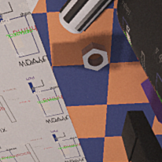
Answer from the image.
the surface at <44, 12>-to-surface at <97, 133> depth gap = 9.6 cm
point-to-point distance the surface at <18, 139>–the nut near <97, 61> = 13.2 cm
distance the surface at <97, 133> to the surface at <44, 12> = 15.0 cm
